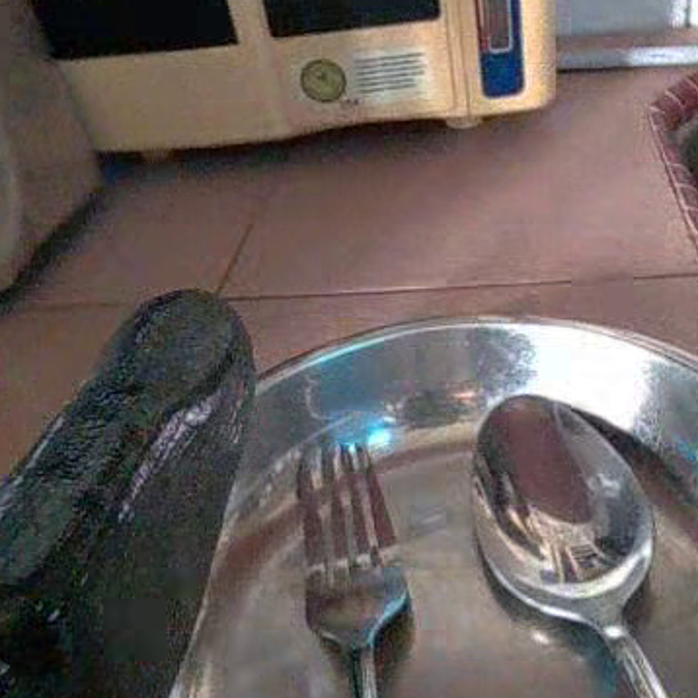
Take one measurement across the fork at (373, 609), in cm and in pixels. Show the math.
Real size ≈ 2.3 cm
Opposite edges: (307, 614), (410, 607)
Apparent size = sqrt((410 - 307)^2 + (614 - 607)^2) = 103 px
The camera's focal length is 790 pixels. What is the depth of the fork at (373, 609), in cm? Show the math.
Distance from the camera = focal length * real size / apparent size = 790 * 2.3 / 103 = 17.6 cm
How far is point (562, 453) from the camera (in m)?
0.190
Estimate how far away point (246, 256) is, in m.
0.309
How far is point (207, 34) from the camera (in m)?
0.320
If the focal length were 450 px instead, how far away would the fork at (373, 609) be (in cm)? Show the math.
Distance from the camera = focal length * real size / apparent size = 450 * 2.3 / 103 = 10.0 cm
